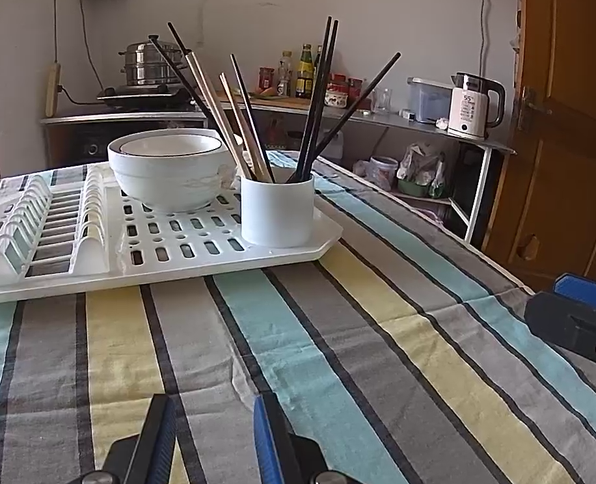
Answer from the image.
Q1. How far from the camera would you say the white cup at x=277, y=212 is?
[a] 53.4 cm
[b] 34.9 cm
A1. [b]

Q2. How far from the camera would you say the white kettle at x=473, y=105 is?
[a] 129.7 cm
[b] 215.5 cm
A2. [a]

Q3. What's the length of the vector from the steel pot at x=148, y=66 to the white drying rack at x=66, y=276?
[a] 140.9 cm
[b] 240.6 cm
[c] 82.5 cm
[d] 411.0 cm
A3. [a]

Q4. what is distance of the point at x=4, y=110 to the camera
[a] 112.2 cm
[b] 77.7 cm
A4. [a]

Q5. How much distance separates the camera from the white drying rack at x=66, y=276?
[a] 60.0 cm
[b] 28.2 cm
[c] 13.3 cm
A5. [b]

